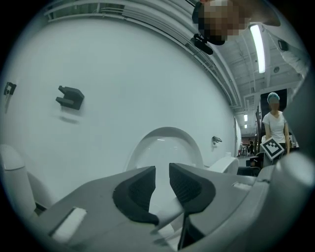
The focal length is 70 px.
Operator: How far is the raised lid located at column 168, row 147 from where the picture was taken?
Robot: Approximately 29.7 cm.
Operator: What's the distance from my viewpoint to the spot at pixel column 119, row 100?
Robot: Maybe 45.4 cm.
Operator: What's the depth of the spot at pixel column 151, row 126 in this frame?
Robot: Estimated at 55.0 cm.
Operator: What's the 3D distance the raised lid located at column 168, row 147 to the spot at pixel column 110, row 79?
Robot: 58.7 cm
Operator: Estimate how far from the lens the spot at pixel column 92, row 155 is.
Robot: The spot at pixel column 92, row 155 sits about 33.9 cm away.
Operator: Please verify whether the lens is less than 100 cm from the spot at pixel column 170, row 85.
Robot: yep
